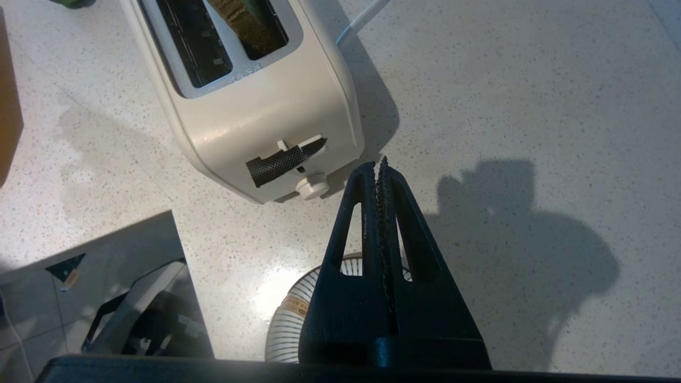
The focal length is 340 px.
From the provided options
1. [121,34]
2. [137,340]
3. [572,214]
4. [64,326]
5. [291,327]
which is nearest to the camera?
[291,327]

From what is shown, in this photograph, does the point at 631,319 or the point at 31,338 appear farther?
the point at 31,338

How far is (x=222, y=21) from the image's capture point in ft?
0.793

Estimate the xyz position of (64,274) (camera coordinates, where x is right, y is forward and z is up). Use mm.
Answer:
(-1049, 1297, -311)

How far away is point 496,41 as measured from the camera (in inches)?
15.72

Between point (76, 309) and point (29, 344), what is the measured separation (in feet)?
0.684

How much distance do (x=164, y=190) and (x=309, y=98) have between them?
0.244 m

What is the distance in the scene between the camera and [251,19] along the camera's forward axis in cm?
22.7

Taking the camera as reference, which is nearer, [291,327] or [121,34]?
[291,327]

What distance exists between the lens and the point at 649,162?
14.18 inches

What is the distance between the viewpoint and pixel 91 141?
0.406 meters

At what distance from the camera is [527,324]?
0.342 meters

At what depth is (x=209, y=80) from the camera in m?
0.240

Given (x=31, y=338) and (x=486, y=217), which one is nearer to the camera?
(x=486, y=217)

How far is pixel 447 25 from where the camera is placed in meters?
0.407

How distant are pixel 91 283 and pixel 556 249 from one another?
4.971ft

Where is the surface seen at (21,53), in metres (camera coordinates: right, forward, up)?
(-0.401, 0.430, 0.175)

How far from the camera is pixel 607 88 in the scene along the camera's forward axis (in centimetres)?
37.9

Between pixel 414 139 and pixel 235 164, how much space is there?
8.73 inches

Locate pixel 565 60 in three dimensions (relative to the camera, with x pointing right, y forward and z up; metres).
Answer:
(0.257, 0.389, 0.151)

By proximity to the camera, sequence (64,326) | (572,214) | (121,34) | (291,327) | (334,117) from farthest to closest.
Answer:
(64,326)
(121,34)
(572,214)
(291,327)
(334,117)

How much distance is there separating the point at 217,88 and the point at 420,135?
23.4 centimetres

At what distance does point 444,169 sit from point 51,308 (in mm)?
1564
